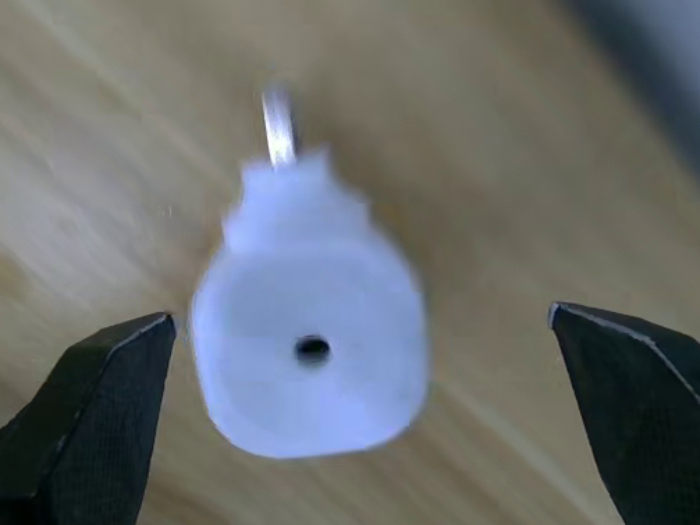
| the spot at pixel (x=95, y=24) depth estimate (inches) | 4 |
| the heater located at (x=308, y=348) distance from viewpoint (inches) | 4 |
| camera depth of the spot at pixel (x=259, y=35) (inches) | 5 |
| camera depth of the spot at pixel (x=259, y=279) (inches) | 4 |
| nearer to lens (the spot at pixel (x=440, y=159) / the spot at pixel (x=622, y=354)) | spot at pixel (x=622, y=354) |
| distance from the spot at pixel (x=440, y=159) to the heater located at (x=308, y=348) (inches) | 2 |
| the spot at pixel (x=274, y=446) z-depth (inches) | 4 |
| true distance the spot at pixel (x=95, y=24) to the spot at pixel (x=259, y=279) (inches) | 3 |
